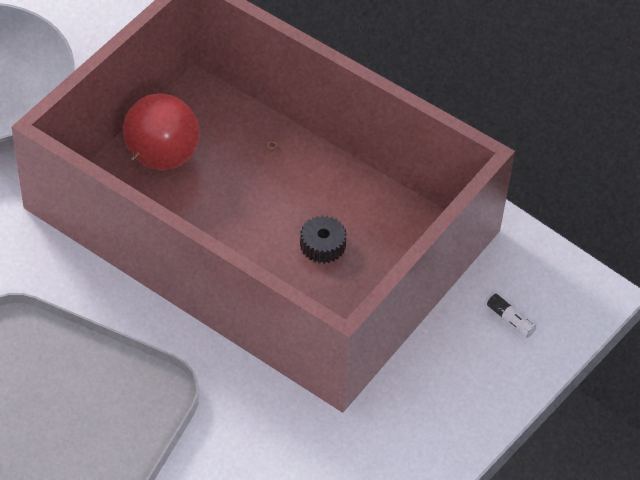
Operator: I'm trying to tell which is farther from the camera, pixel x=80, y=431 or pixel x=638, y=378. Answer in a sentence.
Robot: Pixel x=638, y=378 is further away.
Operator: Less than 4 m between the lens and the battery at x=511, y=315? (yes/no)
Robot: Yes
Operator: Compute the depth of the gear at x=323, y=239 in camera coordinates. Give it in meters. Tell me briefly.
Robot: About 1.73 m from the camera.
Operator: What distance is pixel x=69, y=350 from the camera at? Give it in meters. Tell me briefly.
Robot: Maybe 1.66 m.
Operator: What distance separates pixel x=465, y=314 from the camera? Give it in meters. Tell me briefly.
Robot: Roughly 1.71 m.
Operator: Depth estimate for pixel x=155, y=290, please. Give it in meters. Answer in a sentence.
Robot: It's 1.70 m away.
